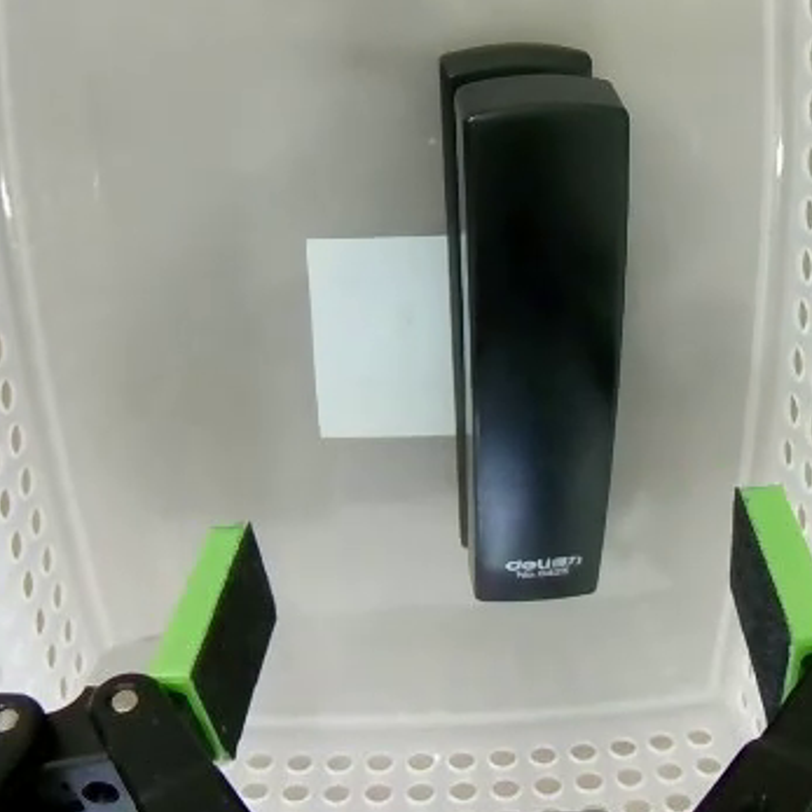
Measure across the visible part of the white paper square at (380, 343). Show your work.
Actual span ≈ 5.0 cm
Edge pixels: (376, 237), (384, 438)
Span in pixels = sqrt((384 - 376)^2 + (438 - 237)^2) = 201 px
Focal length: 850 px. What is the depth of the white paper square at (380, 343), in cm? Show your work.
Distance = focal length * actual span / span in pixels = 850 * 5.0 / 201 = 21.1 cm
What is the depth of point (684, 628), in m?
0.223
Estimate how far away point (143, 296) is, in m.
0.197
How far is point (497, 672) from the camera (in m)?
0.226
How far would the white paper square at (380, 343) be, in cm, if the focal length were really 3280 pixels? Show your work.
Distance = focal length * actual span / span in pixels = 3280 * 5.0 / 201 = 81.6 cm
